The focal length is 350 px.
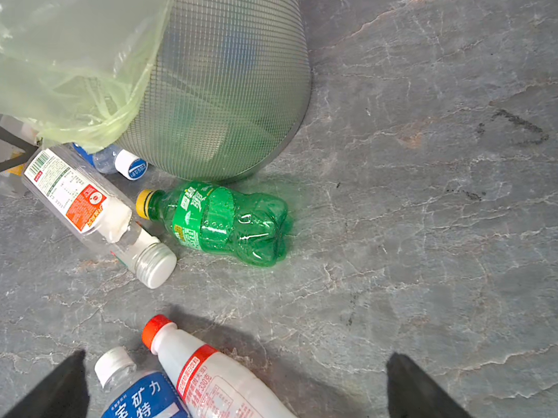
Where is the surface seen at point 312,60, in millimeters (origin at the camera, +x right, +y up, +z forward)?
(35, 155, 387)

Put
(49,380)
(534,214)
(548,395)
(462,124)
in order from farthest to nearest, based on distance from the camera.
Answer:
(462,124)
(534,214)
(548,395)
(49,380)

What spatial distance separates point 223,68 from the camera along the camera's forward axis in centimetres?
23.4

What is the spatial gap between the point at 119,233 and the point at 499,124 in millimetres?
364

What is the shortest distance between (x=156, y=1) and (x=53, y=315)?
388 mm

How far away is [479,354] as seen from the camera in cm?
29.2

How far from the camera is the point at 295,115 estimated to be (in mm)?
350

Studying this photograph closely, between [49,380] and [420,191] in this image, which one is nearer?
[49,380]

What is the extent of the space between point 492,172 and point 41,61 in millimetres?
334

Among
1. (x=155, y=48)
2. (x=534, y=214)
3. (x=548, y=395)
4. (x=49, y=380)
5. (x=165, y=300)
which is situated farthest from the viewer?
(x=165, y=300)

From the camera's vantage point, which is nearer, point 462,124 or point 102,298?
point 462,124

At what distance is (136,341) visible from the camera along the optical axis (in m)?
0.362

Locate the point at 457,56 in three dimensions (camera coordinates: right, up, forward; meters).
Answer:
(0.166, 0.137, 0.348)

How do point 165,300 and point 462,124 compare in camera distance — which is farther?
point 165,300

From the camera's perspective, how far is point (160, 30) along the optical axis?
6.39 inches

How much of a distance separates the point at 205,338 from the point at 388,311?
169mm

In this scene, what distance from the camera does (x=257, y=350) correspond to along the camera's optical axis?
330 mm

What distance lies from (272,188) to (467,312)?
0.189 metres

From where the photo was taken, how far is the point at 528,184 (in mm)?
310

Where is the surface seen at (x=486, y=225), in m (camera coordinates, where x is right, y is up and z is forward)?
(0.164, -0.010, 0.310)

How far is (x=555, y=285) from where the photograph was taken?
0.291 m

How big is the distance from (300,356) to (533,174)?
23.7 centimetres

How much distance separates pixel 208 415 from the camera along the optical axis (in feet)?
0.899
